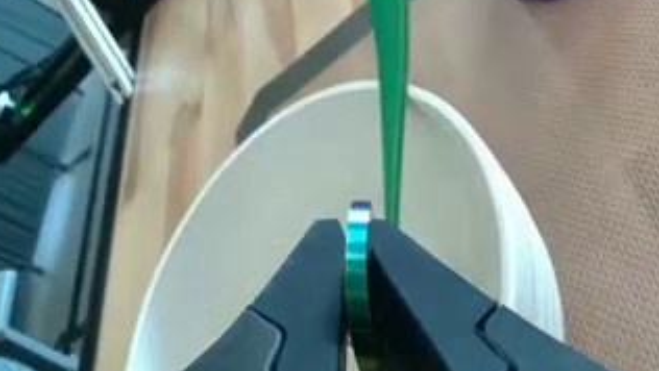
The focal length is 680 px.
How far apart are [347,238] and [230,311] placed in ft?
0.54

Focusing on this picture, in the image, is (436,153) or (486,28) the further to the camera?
(486,28)

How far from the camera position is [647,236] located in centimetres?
20.5

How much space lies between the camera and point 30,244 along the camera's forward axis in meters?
2.82

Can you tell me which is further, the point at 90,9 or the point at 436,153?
the point at 90,9

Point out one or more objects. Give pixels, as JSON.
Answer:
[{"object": "green utensil", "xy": [386, 63]}]

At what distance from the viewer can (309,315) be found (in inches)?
2.89

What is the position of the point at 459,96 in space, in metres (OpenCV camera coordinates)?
(0.055, -0.038, 0.287)

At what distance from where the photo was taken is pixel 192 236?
25.2 centimetres

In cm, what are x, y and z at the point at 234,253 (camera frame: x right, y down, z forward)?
(-3.6, 2.5, 25.4)

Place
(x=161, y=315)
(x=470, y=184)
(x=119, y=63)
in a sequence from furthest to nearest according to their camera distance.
(x=119, y=63), (x=161, y=315), (x=470, y=184)

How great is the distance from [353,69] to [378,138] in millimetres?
138

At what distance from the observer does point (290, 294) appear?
79 millimetres

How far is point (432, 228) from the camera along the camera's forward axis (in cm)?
21.8

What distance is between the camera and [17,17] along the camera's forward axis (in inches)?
131.07

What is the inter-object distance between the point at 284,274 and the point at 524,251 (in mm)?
81

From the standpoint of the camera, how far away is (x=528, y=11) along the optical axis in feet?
0.92

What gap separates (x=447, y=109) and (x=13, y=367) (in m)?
0.90
